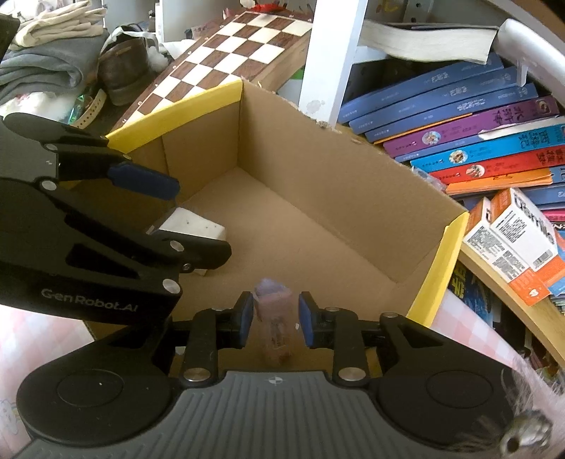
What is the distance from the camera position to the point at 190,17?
1.321ft

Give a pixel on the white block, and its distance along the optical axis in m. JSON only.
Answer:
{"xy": [192, 221], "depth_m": 0.231}

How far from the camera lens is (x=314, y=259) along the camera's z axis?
25.9cm

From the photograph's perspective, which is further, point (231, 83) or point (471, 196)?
point (471, 196)

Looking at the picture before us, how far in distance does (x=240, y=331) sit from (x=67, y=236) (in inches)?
2.73

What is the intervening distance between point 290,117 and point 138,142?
13.2 cm

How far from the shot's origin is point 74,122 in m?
0.274

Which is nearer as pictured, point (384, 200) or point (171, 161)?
point (384, 200)

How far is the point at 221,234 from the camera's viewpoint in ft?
0.751

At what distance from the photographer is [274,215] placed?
0.933ft

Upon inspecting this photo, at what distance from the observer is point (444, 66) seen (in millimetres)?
197

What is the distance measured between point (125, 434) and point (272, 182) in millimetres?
279

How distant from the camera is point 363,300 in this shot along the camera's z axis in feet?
0.783

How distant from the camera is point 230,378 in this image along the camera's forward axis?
5.5 centimetres

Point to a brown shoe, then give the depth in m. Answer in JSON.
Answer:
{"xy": [124, 70], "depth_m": 0.265}

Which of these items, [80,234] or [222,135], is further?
[222,135]

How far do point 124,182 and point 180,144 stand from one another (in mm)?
90

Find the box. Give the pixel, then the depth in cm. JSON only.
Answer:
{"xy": [318, 176], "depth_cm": 23.9}

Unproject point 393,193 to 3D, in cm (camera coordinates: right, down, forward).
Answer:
(9.4, -3.3, 19.1)

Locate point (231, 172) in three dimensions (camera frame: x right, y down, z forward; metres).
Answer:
(-0.052, -0.077, 0.314)
